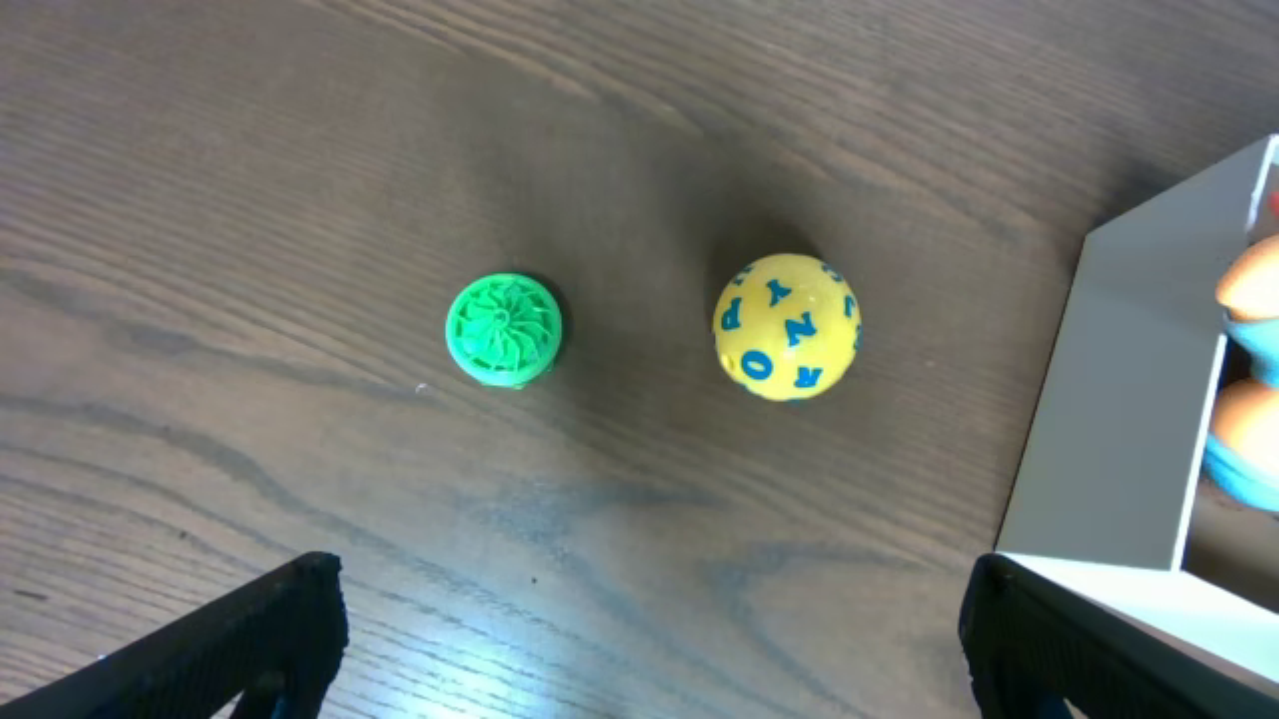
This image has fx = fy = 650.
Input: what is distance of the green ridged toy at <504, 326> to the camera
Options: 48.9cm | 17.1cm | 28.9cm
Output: 28.9cm
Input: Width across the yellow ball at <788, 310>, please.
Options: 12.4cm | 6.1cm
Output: 6.1cm
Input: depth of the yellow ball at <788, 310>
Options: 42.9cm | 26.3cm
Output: 26.3cm
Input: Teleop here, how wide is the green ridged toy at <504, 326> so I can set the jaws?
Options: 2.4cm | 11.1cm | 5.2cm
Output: 5.2cm
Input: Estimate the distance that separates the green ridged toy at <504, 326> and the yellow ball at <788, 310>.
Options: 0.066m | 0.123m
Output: 0.123m
